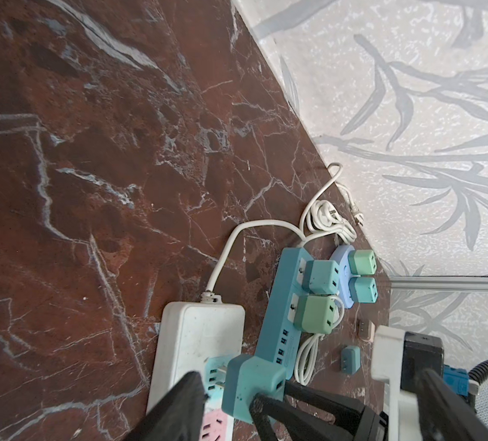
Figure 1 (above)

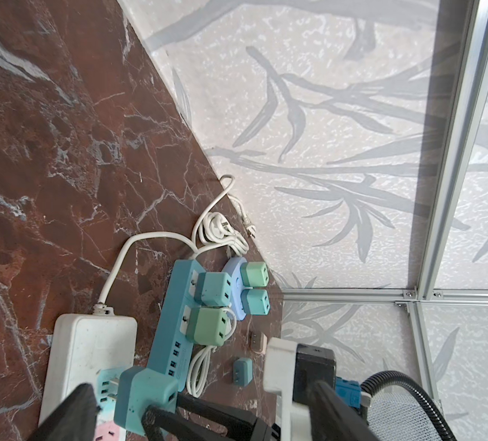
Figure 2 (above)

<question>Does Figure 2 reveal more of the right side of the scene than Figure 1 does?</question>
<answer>yes</answer>
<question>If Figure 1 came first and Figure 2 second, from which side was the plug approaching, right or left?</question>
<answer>right</answer>
